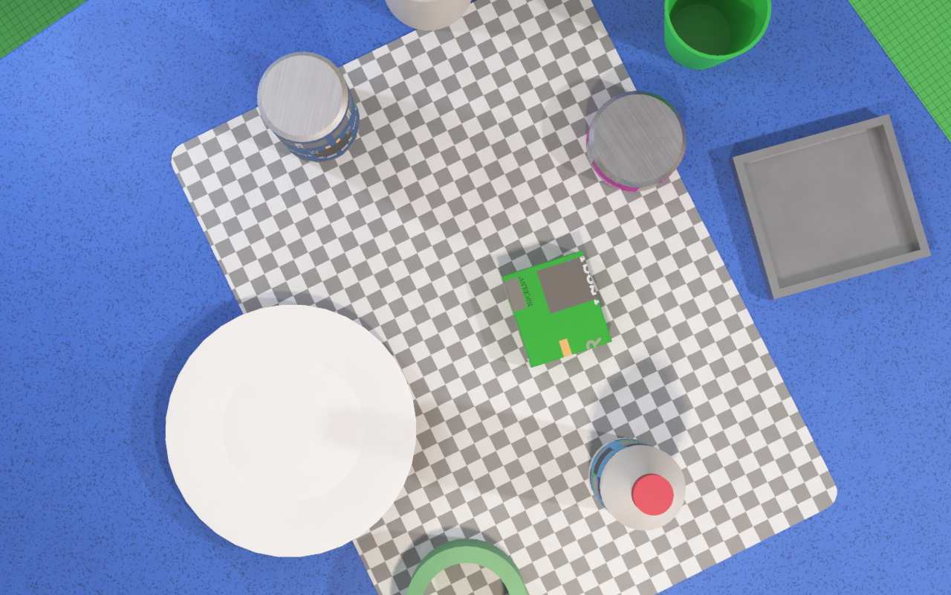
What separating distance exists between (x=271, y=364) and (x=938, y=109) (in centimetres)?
132.2

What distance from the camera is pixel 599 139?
1083 mm

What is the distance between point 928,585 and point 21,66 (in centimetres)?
92.9

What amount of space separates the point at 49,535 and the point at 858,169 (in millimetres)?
787

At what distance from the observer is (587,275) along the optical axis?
1.08 meters

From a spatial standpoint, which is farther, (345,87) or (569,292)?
(569,292)

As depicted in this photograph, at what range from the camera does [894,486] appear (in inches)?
43.39

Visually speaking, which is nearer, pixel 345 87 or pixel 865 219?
pixel 345 87

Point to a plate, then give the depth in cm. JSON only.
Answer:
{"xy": [290, 431], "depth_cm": 110.0}

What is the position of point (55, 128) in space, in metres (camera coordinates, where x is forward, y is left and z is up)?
(1.122, 0.377, 0.152)

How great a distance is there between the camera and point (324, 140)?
102.8 cm

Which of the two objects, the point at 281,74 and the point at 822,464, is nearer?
the point at 281,74

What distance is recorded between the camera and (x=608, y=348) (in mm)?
1108

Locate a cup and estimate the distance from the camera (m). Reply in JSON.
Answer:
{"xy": [712, 29], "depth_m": 1.122}

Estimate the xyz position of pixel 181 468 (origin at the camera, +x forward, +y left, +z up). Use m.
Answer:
(1.084, 0.255, -0.148)

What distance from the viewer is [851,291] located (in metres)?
1.11

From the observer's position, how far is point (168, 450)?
1.08m

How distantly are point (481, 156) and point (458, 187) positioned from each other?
34 millimetres

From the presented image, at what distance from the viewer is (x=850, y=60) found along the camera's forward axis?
112.4cm
